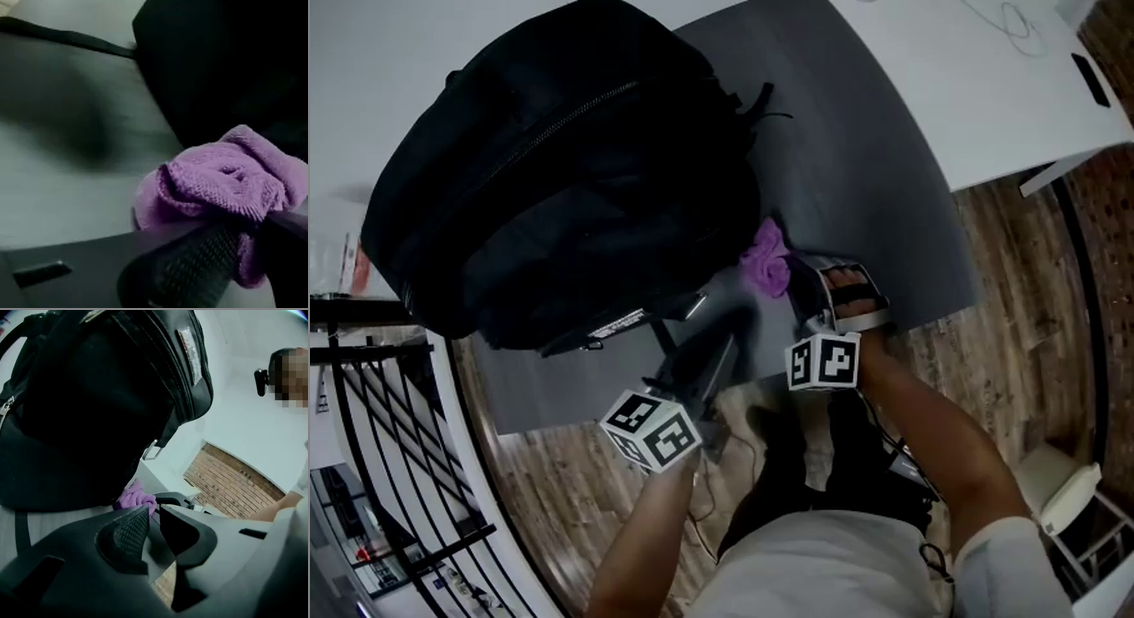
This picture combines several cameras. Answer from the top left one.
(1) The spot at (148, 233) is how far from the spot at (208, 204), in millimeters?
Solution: 32mm
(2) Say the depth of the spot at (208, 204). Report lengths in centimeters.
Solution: 9.7cm
